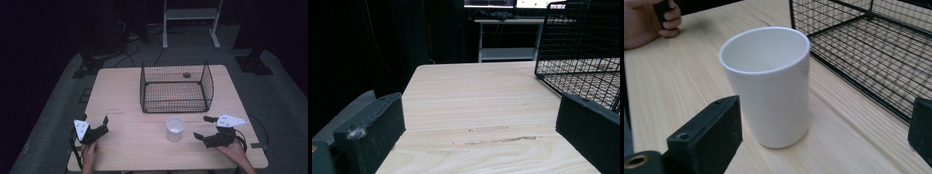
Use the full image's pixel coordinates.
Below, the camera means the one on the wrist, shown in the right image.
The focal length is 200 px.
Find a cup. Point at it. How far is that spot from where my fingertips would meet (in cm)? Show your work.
Where the fingertips would meet: pixel (821, 102), depth: about 11.2 cm
Cup: pixel (767, 83), depth: about 14.3 cm
Forward = object depth - fingertip depth = 14.3 - 11.2 = 3.1 cm
Right of the fingertips: about -3.6 cm
Down from the fingertips: about -1.1 cm
Straight-line distance = sqrt(forward^2 + right^2 + down^2) = sqrt(3.1^2 + (-3.6)^2 + (-1.1)^2) = 4.9 cm
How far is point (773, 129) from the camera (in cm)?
18.2
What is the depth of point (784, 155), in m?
0.203
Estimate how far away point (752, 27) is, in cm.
42.5
